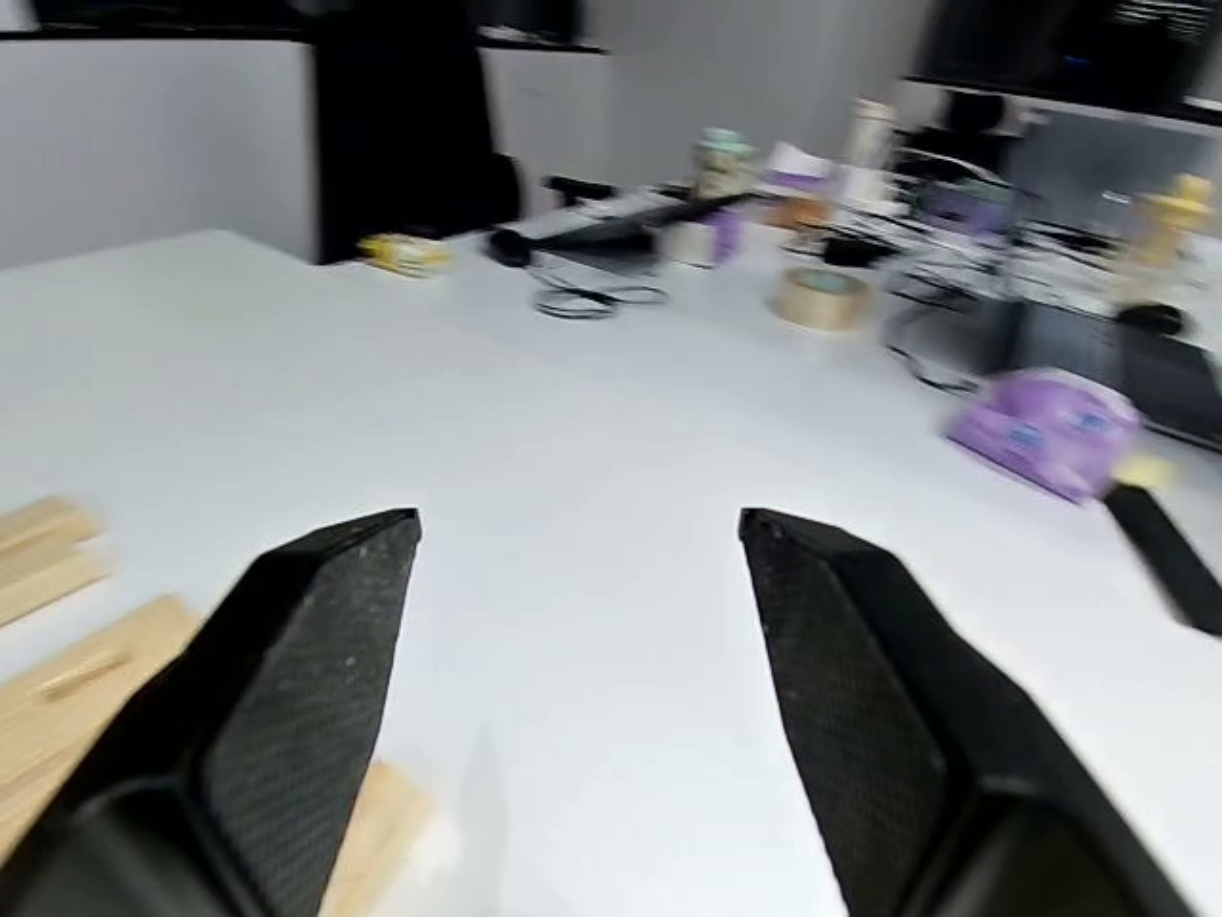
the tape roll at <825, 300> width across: 10.4 cm
